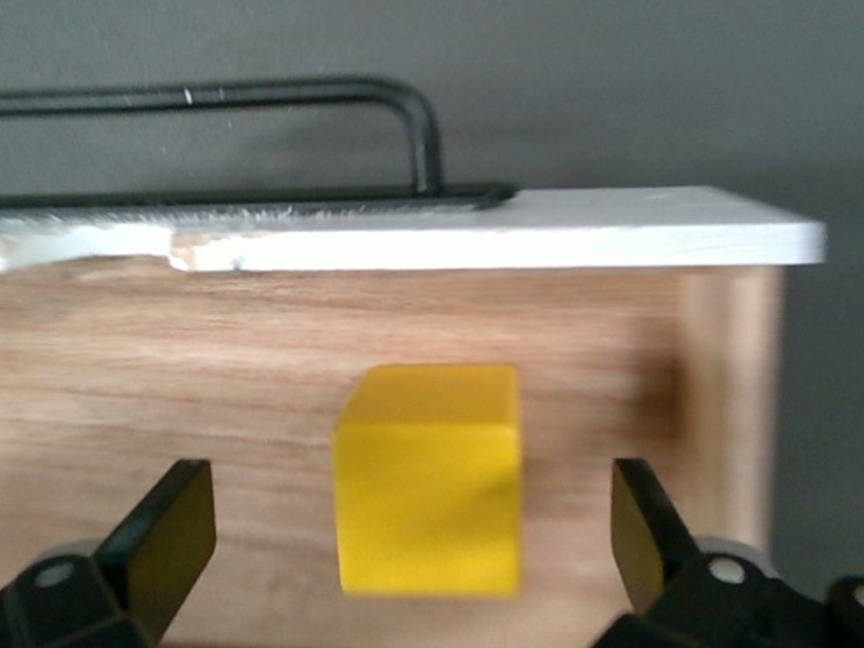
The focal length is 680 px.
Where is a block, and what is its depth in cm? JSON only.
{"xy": [429, 434], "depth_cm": 15.7}
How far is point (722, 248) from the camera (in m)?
0.14
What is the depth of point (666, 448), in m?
0.21
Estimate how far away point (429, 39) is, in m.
0.31
